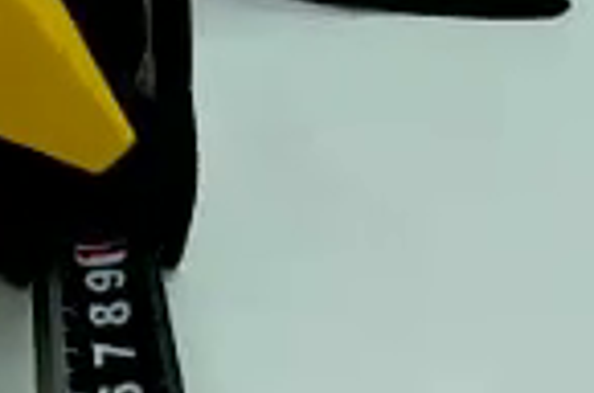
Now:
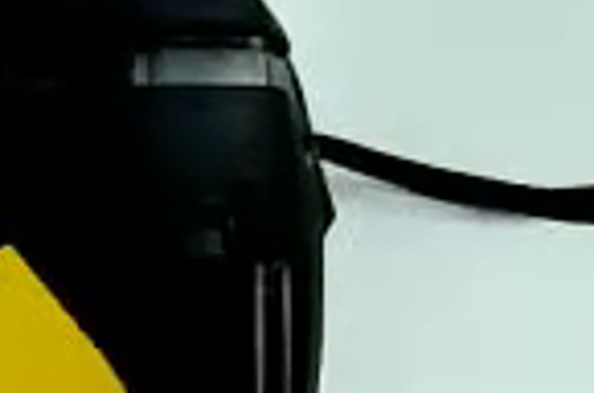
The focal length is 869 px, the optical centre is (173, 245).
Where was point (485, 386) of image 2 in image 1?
[351, 122]
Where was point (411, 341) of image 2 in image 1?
[292, 96]
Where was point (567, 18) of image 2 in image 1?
out of view
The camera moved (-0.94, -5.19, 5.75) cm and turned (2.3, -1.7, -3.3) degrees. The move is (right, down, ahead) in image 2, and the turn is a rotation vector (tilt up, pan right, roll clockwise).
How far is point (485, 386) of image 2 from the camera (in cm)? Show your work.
Match in image 1: (351, 122)
Lens distortion: too large to triangulate
Depth by eye ≈ 17.6 cm
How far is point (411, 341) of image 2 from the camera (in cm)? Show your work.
Match in image 1: (292, 96)
Lens distortion: too large to triangulate
Depth by eye ≈ 18.5 cm
